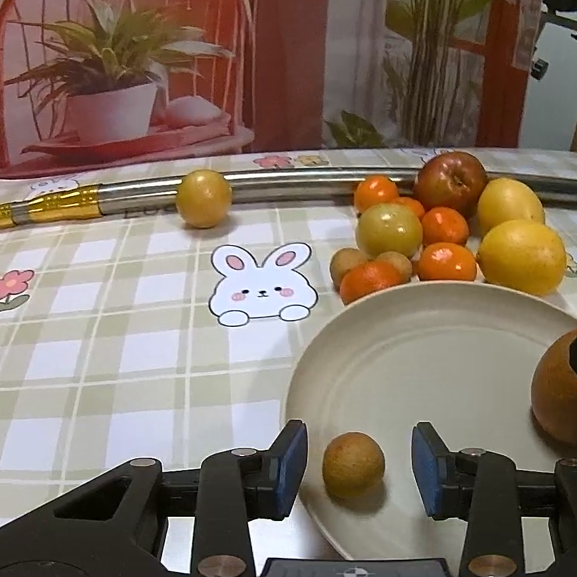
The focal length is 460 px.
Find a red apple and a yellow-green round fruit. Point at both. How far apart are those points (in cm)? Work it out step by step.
Red apple: pixel (452, 180), depth ≈ 34.8 cm
Yellow-green round fruit: pixel (203, 200), depth ≈ 33.1 cm
Offset in the image plane ≈ 19.5 cm
Depth offset = 34.8 − 33.1 = 1.7 cm
Distance = √(offset in the image plane² + depth offset²) = √(19.5² + 1.7²) = 19.6 cm
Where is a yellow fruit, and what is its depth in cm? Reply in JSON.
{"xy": [520, 255], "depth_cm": 28.2}
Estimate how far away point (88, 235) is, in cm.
33.9
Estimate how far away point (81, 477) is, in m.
0.18
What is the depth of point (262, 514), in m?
0.10
